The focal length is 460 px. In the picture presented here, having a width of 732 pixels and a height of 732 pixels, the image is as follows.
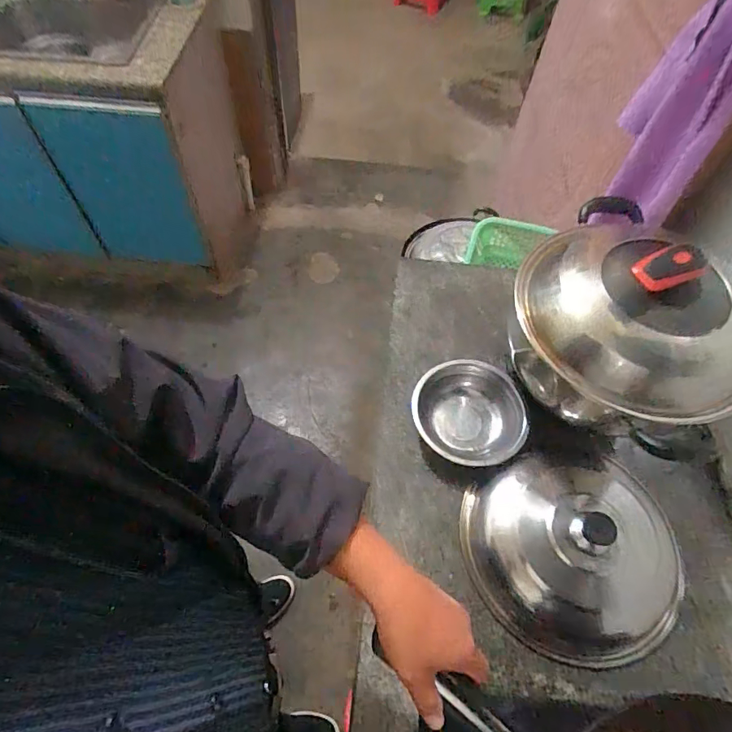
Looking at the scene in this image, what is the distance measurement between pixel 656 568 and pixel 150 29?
155.8 cm

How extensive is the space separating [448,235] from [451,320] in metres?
0.60

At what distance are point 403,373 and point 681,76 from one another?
602mm

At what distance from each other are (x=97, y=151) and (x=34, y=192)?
0.27 m

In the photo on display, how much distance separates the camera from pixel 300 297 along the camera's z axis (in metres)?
1.88

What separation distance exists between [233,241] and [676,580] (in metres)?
1.57

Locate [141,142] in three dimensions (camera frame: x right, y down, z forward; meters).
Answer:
(-0.675, -0.665, 1.388)

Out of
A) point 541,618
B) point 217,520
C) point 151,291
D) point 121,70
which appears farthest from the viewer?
point 151,291

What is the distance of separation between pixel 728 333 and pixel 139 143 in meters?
1.51

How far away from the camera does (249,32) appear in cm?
160.9

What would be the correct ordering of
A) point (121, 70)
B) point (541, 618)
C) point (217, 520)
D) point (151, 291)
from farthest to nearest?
point (151, 291) > point (121, 70) > point (541, 618) > point (217, 520)

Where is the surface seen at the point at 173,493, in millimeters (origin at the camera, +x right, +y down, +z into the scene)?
(-135, 89, 313)

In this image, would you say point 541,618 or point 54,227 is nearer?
point 541,618

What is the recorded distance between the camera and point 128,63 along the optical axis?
1173mm

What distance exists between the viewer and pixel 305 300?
1.88 m

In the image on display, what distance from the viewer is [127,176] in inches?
58.52

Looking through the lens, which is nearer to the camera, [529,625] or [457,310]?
[529,625]

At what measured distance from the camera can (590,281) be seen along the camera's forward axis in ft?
2.39

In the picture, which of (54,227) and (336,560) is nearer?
(336,560)

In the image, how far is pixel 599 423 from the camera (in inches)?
26.63

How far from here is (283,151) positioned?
187.2 centimetres

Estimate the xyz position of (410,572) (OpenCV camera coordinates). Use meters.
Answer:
(0.035, 0.168, 0.370)

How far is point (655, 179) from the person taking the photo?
821 millimetres
